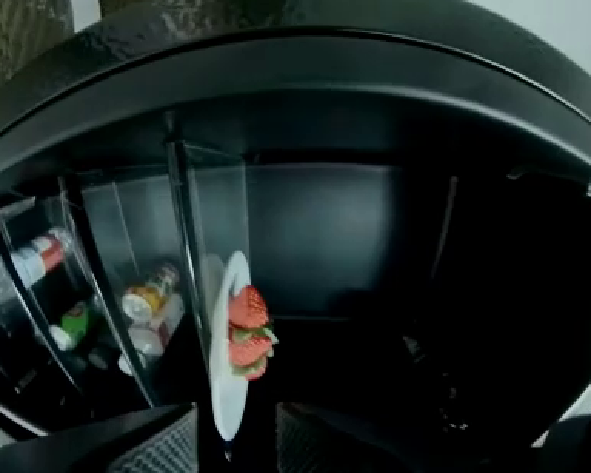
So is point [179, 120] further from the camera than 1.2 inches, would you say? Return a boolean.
true
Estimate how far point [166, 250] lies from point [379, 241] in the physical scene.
approximately 14.5 inches
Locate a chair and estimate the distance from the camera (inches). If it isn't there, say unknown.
unknown
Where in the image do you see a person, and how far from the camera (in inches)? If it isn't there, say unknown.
unknown
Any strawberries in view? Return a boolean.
true
